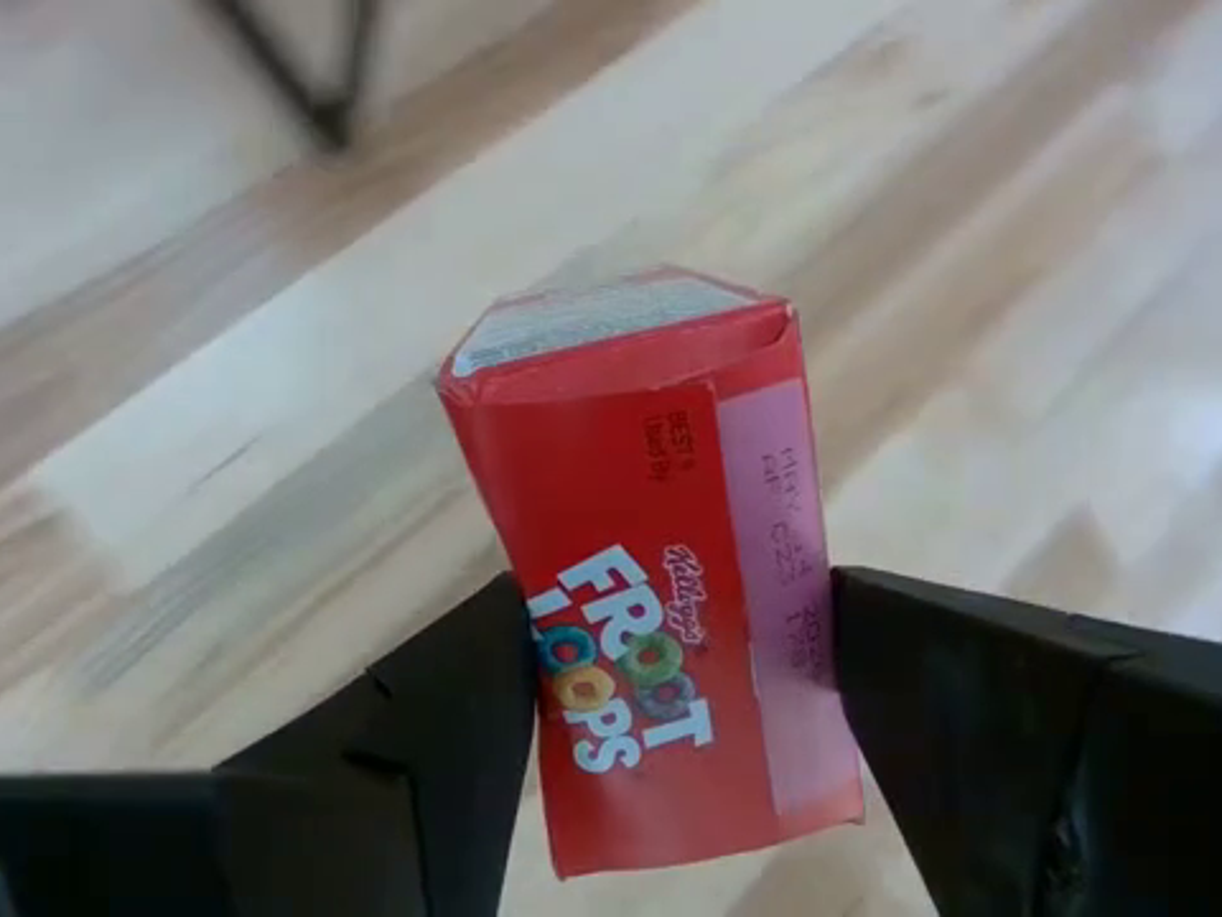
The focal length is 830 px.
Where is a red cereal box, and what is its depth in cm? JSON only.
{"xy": [625, 385], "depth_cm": 9.4}
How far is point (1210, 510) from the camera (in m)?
0.409
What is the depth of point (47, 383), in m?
0.225
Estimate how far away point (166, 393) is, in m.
0.236
